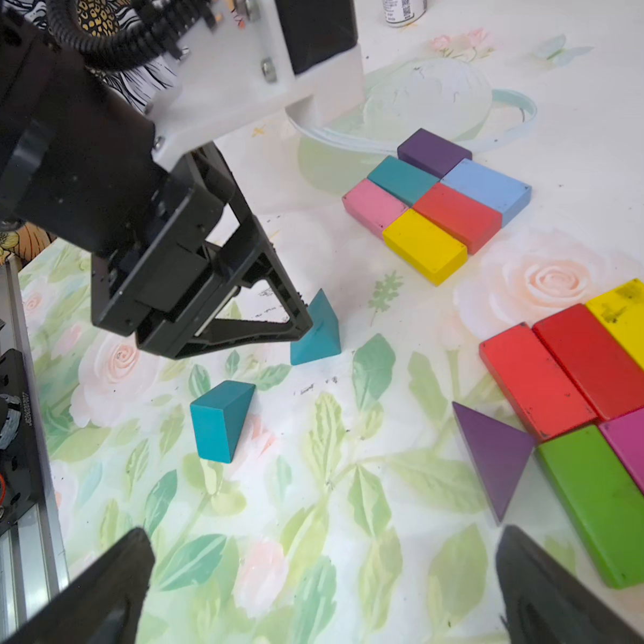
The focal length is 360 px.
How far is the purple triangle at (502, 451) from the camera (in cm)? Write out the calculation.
Actual span ≈ 3.1 cm
Opposite edges: (473, 463), (534, 440)
Apparent span = √((534 - 473)² + (463 - 440)²) = 65 px
Distance from the camera = focal length · actual span / apparent span = 360 · 3.1 / 65 = 17.2 cm
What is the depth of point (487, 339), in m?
0.217
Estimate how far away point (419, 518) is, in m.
0.201
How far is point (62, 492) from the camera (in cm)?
30.4
